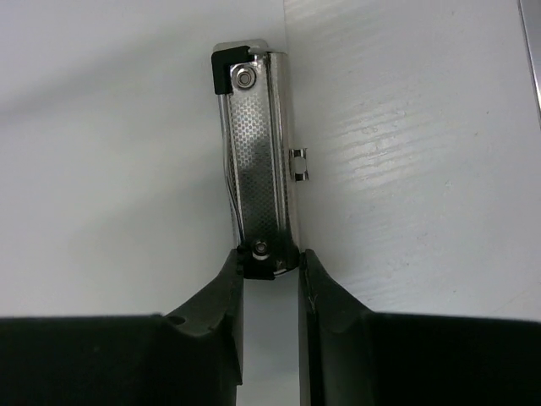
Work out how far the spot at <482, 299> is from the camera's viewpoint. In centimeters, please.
13.9 centimeters
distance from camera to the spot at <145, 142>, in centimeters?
13.8 centimeters
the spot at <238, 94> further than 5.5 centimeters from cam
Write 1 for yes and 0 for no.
1
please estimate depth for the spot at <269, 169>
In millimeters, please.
120 millimeters
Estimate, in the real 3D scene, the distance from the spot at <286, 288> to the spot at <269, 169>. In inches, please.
2.1 inches
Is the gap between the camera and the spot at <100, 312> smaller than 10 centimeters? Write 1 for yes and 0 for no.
0
